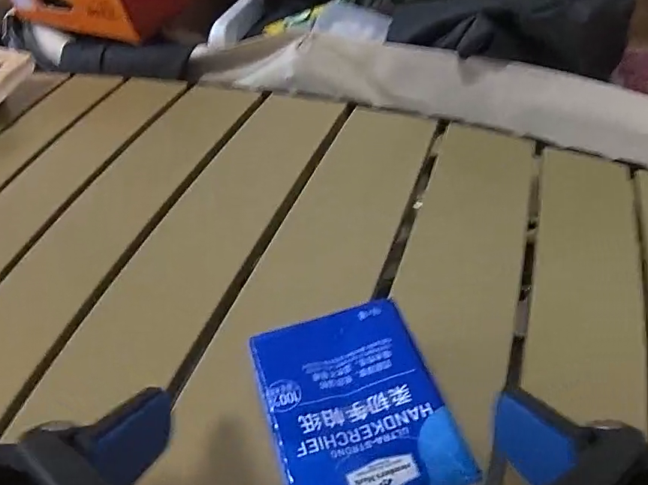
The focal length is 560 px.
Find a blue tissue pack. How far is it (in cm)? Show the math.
Pixel: (378, 461)
Endpoints: (277, 449), (442, 401)
Apparent size = sqrt((442 - 277)**2 + (449 - 401)**2) = 172 px
Actual size ~ 5.2 cm
Distance = focal length * actual size / apparent size = 560 * 5.2 / 172 = 16.9 cm
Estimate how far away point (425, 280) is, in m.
0.243
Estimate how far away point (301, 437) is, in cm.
16.1
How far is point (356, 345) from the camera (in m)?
0.184
